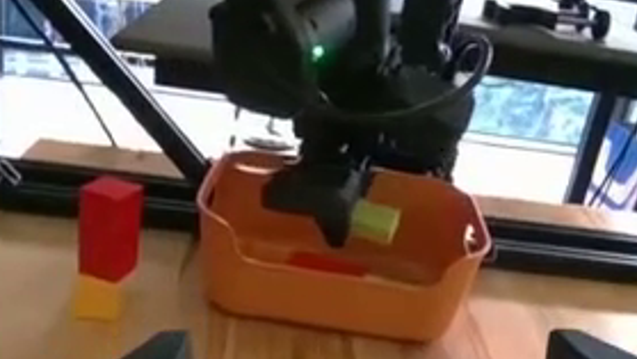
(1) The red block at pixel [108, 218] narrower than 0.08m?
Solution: Yes
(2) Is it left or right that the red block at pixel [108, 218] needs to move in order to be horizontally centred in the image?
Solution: right
